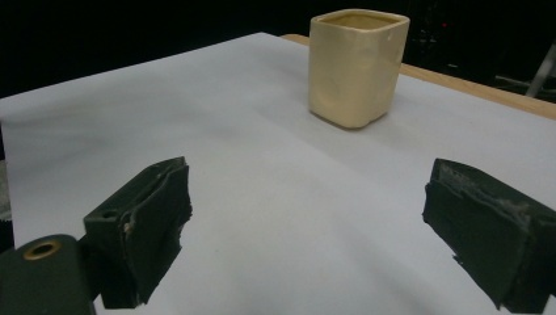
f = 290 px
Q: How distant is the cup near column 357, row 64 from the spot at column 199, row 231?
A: 20.7 cm
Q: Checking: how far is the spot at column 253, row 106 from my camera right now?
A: 38.0 cm
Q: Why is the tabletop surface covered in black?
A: It isn't; the surface is white.
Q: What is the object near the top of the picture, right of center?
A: It is a cup with a squarish shape.
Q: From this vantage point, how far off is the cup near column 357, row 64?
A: 27.3 cm
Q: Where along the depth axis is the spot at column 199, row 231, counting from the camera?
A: 22.1 cm
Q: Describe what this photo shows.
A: A cream-colored cup with rounded, squarish sides stands on a white surface, with a wooden edge showing behind it. Two dark, worn gripper fingers reach in from the left and right at the bottom. The background is mostly dark.
